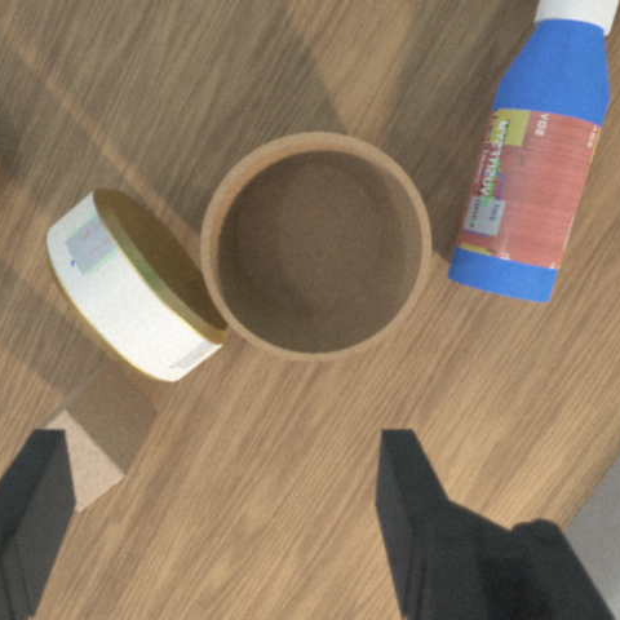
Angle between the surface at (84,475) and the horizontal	0 deg
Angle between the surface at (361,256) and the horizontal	0 deg
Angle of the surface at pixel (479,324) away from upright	90 deg
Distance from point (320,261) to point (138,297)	4.2 in
